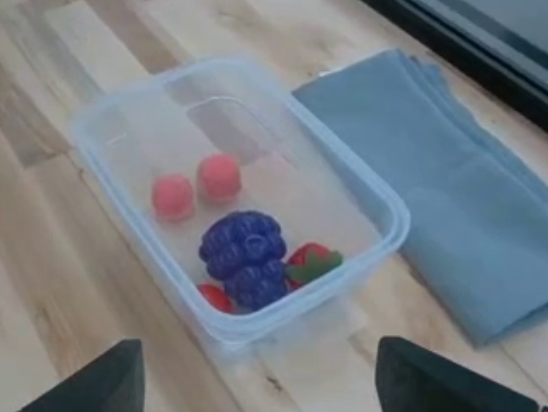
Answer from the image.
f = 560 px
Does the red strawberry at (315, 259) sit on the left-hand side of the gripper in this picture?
No.
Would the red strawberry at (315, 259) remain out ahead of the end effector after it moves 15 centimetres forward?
Yes.
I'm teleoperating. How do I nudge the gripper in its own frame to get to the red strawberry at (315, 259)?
5.0 centimetres right, 5.5 centimetres down and 20.7 centimetres forward.
